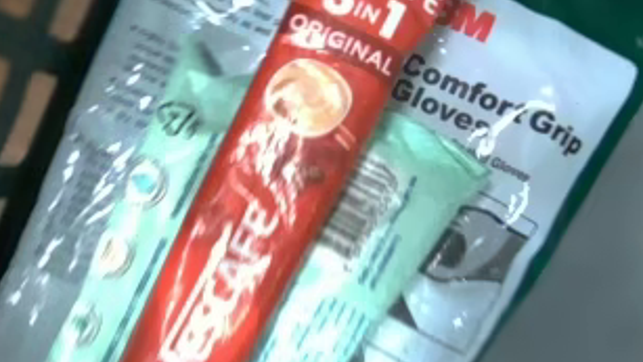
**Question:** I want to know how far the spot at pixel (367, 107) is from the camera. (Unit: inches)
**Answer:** Roughly 5.8 inches.

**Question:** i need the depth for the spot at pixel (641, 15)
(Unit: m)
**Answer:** Roughly 0.182 meters.

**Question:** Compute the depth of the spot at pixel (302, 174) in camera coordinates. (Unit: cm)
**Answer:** Roughly 14.6 centimeters.

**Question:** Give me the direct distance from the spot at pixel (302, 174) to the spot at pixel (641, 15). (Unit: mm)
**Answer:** Roughly 99 millimeters.

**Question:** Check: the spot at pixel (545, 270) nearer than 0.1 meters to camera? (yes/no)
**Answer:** No.

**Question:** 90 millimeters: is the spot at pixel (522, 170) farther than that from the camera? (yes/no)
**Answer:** Yes.

